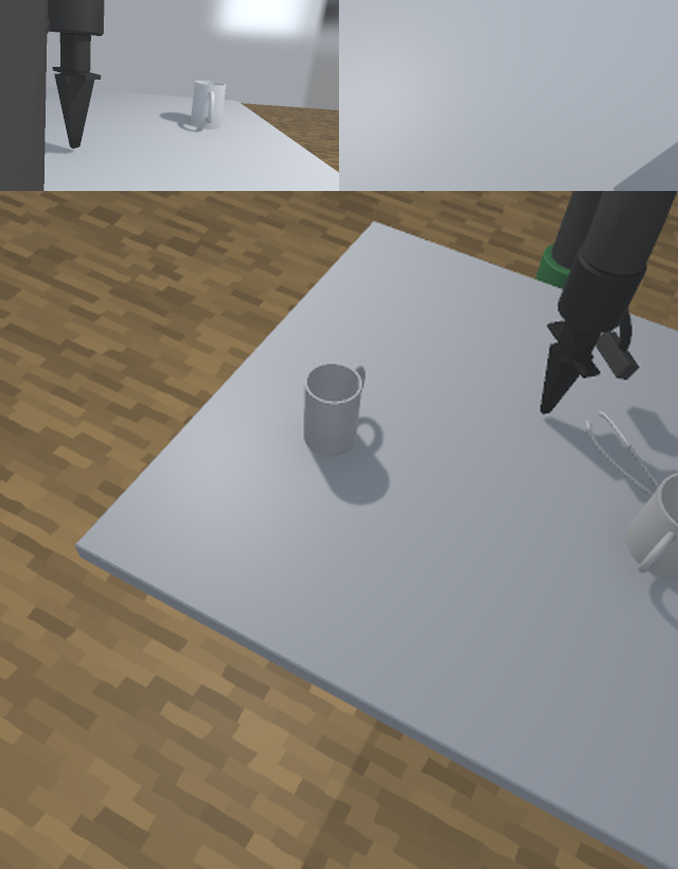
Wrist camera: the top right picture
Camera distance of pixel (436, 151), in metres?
0.091 metres from the camera.

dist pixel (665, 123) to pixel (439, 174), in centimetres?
I get 6.2 centimetres.

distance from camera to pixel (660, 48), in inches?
Pixel (660, 48) sits about 2.7 inches away.

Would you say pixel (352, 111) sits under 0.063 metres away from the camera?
No

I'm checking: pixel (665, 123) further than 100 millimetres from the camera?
No

